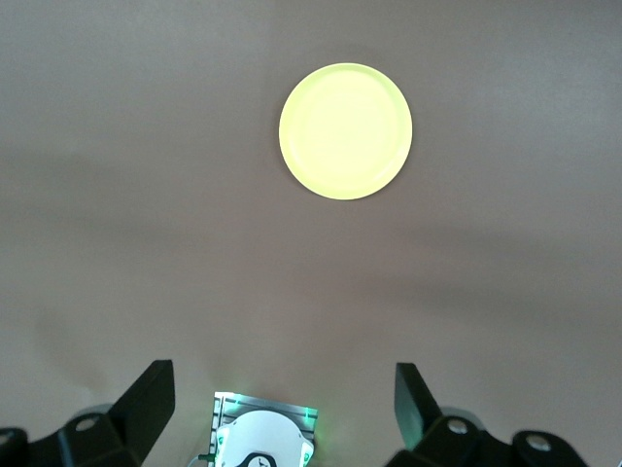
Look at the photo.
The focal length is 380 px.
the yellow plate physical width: 7in
